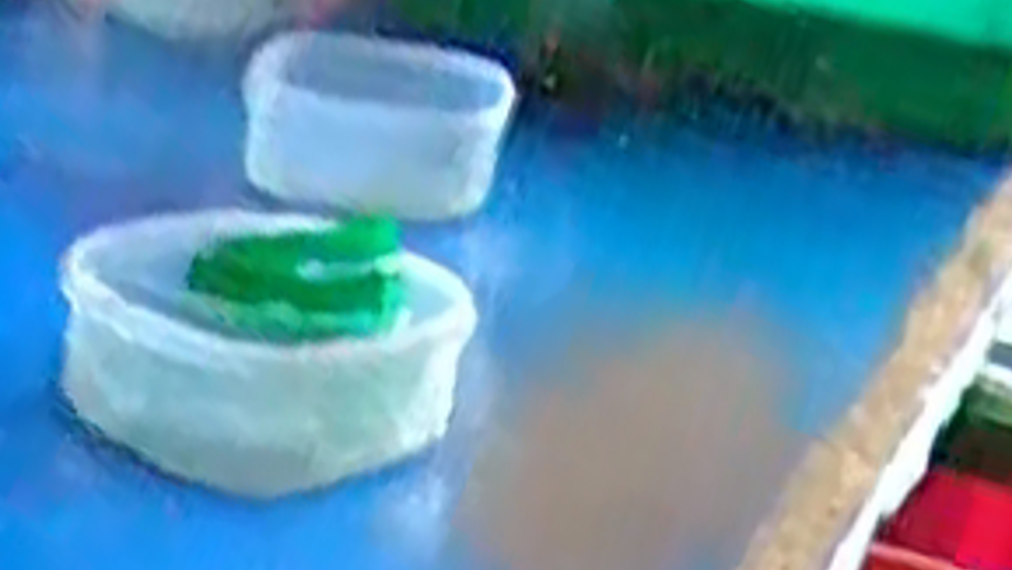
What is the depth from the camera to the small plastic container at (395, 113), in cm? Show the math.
Opposite edges: (241, 91), (507, 129)
True span parallel to the image plane ≈ 18.2 cm
Apparent span = √((507 - 241)² + (129 - 91)²) = 269 px
Focal length ≈ 2100 px
Distance from the camera = focal length · true span / apparent span = 2100 · 18.2 / 269 = 142.1 cm
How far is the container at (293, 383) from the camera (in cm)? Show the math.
Opposite edges: (62, 333), (473, 333)
True span parallel to the image plane ≈ 20.4 cm
Apparent span = 473 - 62 = 411 px
Distance from the camera = focal length · true span / apparent span = 2100 · 20.4 / 411 = 104.2 cm
